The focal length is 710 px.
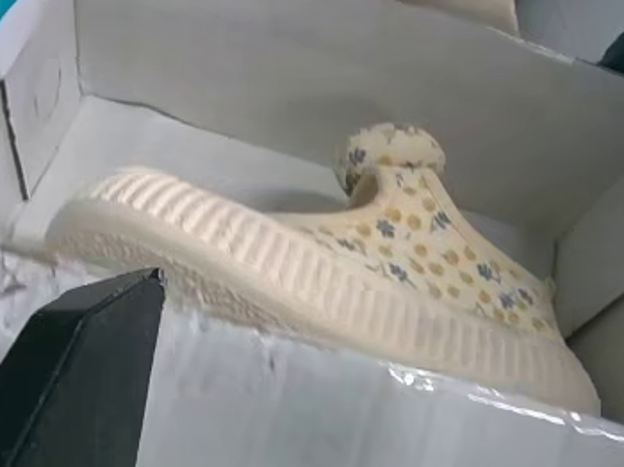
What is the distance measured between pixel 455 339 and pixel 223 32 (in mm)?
130

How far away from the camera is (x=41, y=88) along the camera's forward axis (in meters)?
0.222

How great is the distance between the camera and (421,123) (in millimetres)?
251

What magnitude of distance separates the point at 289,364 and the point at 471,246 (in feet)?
0.304

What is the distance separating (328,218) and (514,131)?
8.8cm

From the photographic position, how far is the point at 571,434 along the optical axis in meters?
0.148

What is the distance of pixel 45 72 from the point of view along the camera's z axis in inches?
8.70

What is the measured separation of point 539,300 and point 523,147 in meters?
0.058

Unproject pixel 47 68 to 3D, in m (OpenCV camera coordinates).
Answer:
(-0.082, -0.051, 0.222)

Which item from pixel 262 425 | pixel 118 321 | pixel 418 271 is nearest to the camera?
pixel 118 321

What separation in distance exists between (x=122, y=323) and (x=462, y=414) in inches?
3.37

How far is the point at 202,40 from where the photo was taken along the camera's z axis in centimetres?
24.4

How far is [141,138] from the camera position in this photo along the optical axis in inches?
10.09

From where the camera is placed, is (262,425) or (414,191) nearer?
(262,425)

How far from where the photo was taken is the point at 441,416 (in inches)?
5.73

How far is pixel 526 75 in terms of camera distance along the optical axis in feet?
0.754

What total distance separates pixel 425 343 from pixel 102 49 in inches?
6.08

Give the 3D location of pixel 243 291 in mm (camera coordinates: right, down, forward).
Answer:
(-17, 15, 179)

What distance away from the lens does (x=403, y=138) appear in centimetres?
21.1

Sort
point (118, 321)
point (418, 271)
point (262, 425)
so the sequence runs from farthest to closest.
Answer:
point (418, 271) → point (262, 425) → point (118, 321)

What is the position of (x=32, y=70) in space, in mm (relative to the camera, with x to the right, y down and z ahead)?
(-82, -48, 211)

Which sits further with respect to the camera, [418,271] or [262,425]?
[418,271]
